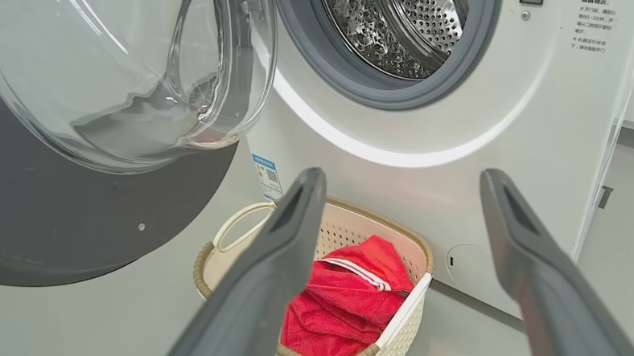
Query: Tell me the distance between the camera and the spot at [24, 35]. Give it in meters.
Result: roughly 0.271 metres
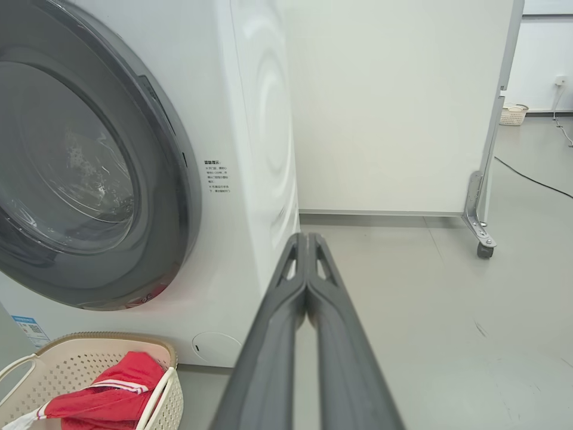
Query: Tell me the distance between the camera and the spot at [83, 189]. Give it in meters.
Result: roughly 0.489 metres
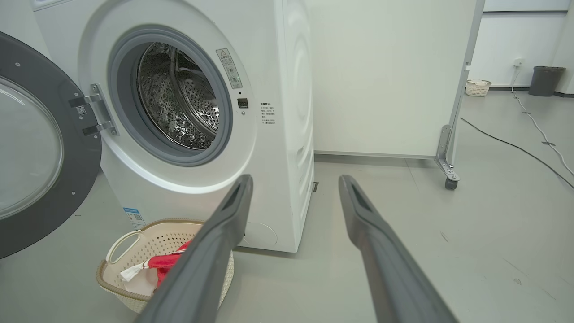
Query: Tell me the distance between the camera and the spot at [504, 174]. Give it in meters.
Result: roughly 0.943 metres
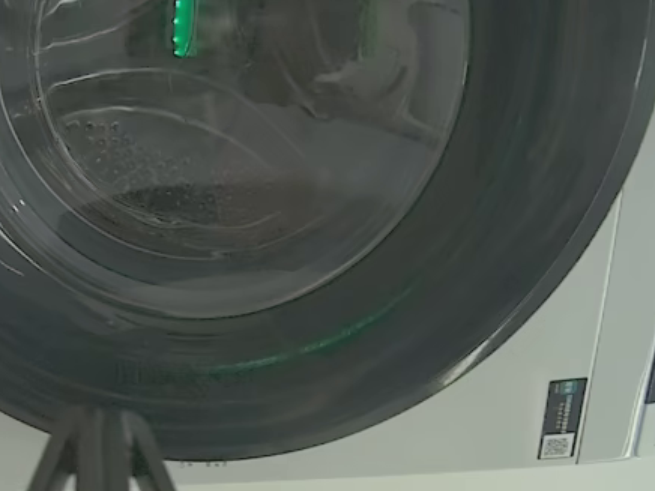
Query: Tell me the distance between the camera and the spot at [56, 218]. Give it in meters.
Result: roughly 0.455 metres
